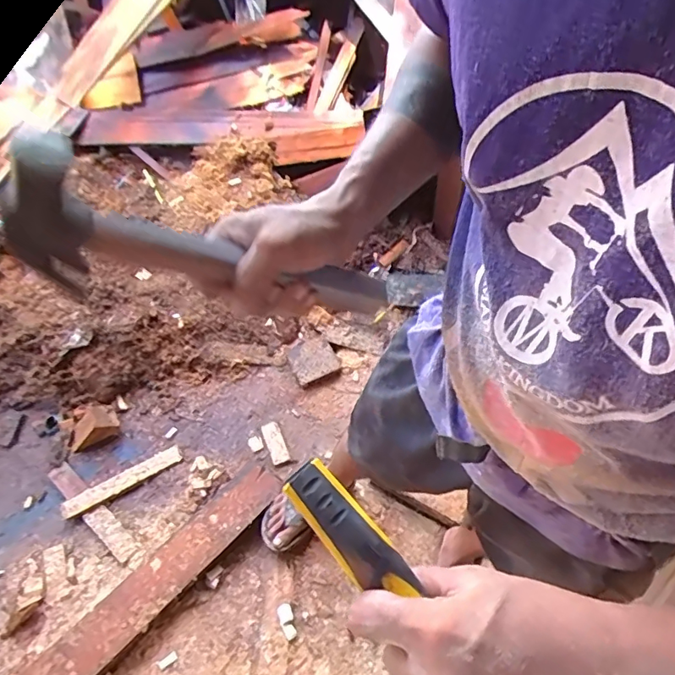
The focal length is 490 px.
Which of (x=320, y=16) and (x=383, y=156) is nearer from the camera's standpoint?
(x=383, y=156)

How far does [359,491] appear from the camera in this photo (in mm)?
1235

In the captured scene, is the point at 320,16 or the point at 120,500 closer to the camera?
the point at 120,500

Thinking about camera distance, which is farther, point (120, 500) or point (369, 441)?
point (120, 500)

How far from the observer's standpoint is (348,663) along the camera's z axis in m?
1.020

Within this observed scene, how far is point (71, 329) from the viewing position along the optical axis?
141.3 centimetres

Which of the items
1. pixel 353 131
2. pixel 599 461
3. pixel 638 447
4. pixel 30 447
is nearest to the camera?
pixel 638 447

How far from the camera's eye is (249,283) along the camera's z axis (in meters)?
0.344

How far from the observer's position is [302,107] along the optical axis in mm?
1671

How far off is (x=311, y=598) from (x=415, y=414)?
732 millimetres

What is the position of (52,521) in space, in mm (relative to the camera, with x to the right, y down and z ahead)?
(-714, 461, 1245)

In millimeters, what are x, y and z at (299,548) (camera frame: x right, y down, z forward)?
(-87, 490, 1142)

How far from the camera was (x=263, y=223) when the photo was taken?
0.353 metres

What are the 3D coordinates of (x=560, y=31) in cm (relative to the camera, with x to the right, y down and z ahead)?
(8.7, -11.9, 19.2)

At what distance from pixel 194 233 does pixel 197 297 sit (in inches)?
8.24

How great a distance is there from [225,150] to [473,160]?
148.0cm

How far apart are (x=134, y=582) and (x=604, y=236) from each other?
1197 mm

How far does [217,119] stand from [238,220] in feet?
4.811

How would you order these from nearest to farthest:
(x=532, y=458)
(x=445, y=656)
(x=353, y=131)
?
1. (x=445, y=656)
2. (x=532, y=458)
3. (x=353, y=131)

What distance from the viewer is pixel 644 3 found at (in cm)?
16.4

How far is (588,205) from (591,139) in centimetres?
3.1

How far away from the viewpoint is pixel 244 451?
4.329 ft

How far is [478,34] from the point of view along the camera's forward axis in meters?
0.229
